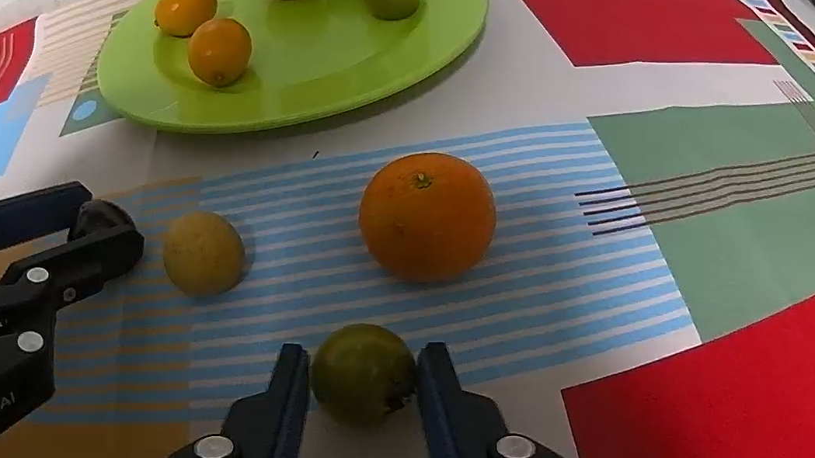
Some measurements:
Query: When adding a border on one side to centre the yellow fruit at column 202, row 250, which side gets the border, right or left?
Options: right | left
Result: left
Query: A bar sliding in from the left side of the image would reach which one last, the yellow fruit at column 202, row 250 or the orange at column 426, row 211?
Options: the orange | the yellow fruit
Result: the orange
